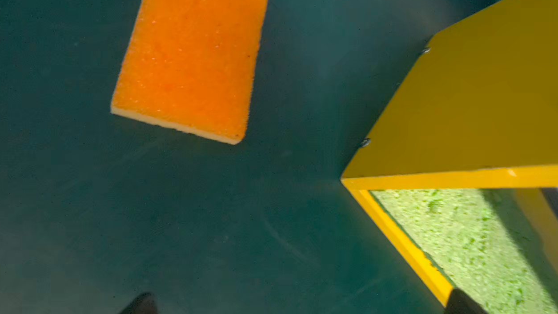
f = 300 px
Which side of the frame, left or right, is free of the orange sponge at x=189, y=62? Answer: right
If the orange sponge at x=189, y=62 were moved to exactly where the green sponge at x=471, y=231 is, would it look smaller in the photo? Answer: yes
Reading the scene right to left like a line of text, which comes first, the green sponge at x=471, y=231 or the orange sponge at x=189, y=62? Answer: the green sponge
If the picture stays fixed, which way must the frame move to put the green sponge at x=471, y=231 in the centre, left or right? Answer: right
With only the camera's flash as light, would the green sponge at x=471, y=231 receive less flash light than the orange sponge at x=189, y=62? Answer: yes
